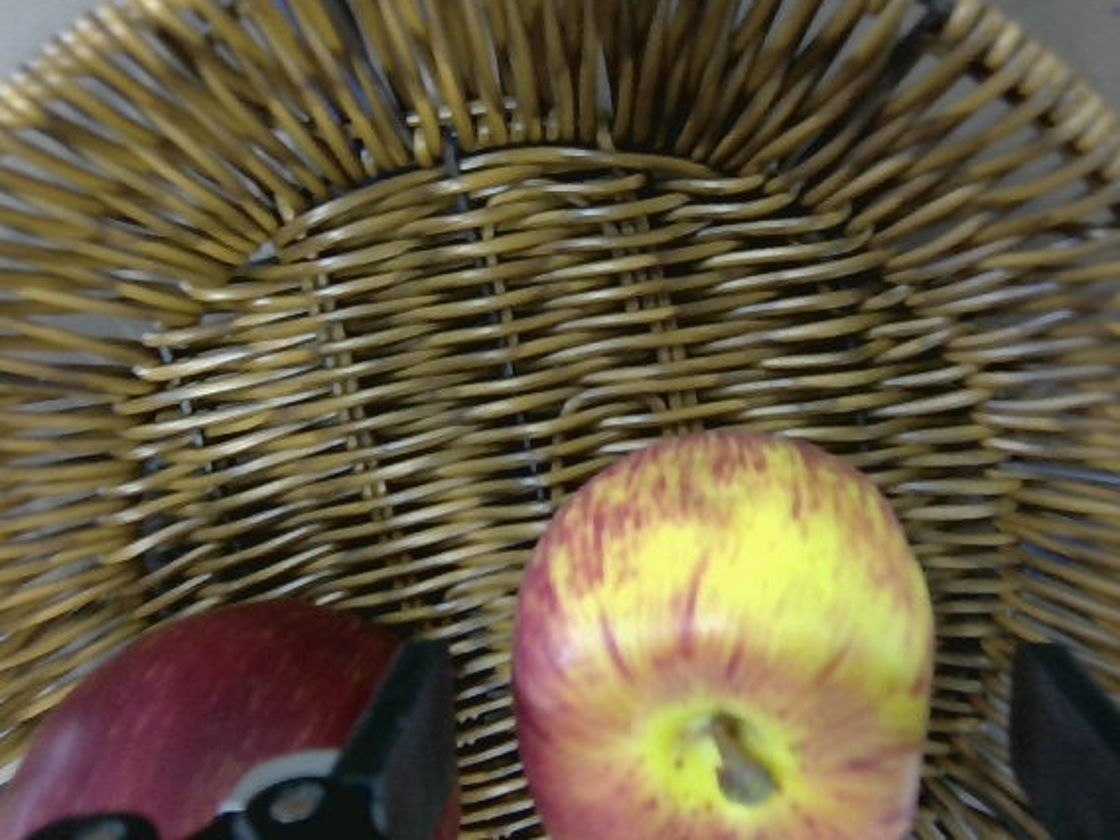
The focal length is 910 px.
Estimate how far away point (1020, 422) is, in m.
0.169
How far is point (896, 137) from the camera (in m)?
0.153
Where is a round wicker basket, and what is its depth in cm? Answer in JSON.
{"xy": [419, 204], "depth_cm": 16.3}
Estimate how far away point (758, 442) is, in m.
0.135
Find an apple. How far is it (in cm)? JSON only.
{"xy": [724, 624], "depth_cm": 11.6}
